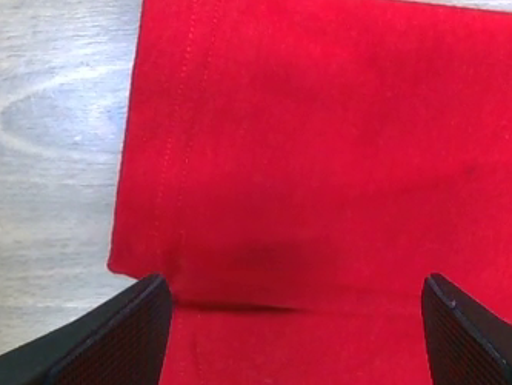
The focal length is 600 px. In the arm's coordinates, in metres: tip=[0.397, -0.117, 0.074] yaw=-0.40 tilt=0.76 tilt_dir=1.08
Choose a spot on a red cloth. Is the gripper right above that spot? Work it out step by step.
Red cloth: at (332, 148)
Where the gripper would land: (286, 239)
Offset right in the picture ≈ 0.016 m
Offset up in the picture ≈ 0.032 m
Picture right, in the arm's axes = (cos(yaw), sin(yaw)) = (cos(-0.40), sin(-0.40)) = (0.921, -0.389)
Picture up, in the arm's axes = (-sin(yaw), cos(yaw)) = (0.389, 0.921)
Move = offset right * picture right + offset up * picture up = 0.016 * (0.921, -0.389) + 0.032 * (0.389, 0.921) = (0.027, 0.023) m
Target = tip + move = (0.397, -0.117) + (0.027, 0.023) = (0.424, -0.094) m
Length of the move = sqrt(0.027^2 + 0.023^2) = 0.035 m
Lined up (within 0.02 m)? 0.035 >= 0.02, so no
